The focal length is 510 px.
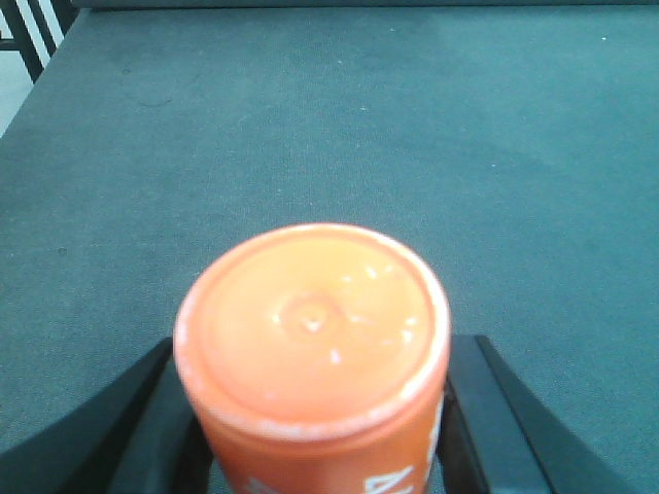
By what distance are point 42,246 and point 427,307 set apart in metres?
0.486

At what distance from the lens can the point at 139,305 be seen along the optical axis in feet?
1.431

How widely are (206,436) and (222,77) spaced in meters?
0.661

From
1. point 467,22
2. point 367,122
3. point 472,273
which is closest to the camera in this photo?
point 472,273

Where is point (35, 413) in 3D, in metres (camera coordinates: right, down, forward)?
(-0.204, 0.135, 0.371)

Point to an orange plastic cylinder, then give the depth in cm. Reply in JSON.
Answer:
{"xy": [310, 329], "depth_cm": 8.7}

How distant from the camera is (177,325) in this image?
0.089 m

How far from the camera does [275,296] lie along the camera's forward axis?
9.3cm

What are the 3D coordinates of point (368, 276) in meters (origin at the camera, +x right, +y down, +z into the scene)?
(0.009, 0.009, 0.095)

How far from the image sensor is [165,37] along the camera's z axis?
2.541 ft

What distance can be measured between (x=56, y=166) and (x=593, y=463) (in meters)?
0.608

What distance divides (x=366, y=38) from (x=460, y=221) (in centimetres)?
38.6

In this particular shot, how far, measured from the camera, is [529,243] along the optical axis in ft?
1.572

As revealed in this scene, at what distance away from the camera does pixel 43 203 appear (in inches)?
20.83

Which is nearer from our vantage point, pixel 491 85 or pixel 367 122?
pixel 367 122

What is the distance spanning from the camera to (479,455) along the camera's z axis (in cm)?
7.6

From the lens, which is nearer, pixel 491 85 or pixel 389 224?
pixel 389 224

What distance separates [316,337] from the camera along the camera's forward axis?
0.086 meters
